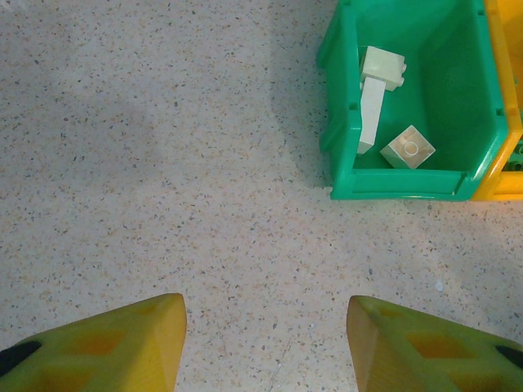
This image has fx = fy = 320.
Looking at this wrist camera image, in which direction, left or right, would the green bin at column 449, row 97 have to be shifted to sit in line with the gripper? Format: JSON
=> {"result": "left"}
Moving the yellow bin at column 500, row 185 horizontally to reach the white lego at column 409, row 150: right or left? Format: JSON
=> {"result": "left"}
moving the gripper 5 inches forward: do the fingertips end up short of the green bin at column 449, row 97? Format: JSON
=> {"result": true}
